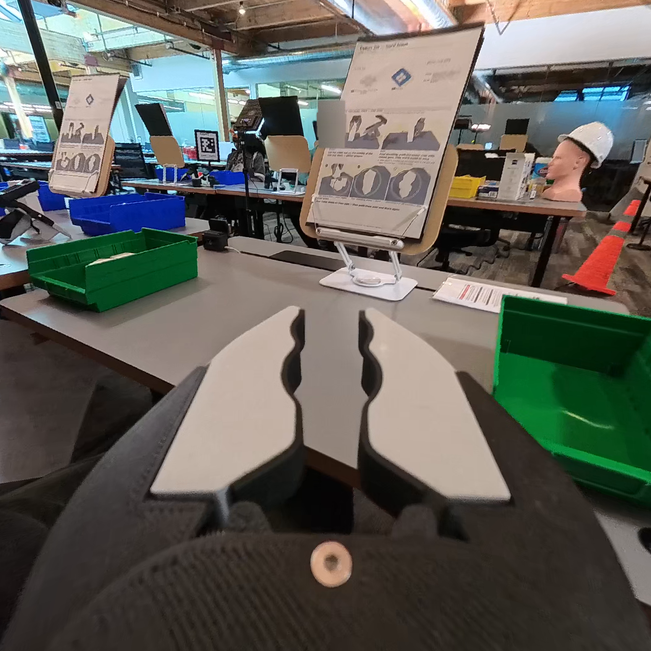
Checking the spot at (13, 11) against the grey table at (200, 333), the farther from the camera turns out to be the spot at (13, 11).
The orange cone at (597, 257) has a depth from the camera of 268.4 cm.
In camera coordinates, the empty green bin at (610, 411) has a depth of 45.1 cm.
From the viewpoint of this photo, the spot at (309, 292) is 82.7 cm away.
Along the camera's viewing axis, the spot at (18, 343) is 84.9 cm out.
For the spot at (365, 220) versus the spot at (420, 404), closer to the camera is the spot at (420, 404).
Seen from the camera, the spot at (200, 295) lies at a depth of 79.8 cm.
